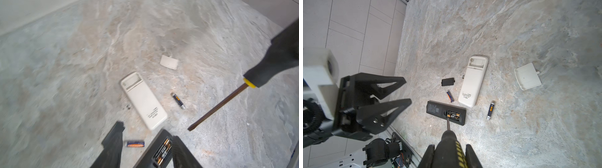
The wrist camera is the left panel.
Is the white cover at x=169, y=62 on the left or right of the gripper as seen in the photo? right
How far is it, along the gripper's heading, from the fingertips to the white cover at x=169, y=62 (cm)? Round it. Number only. 25
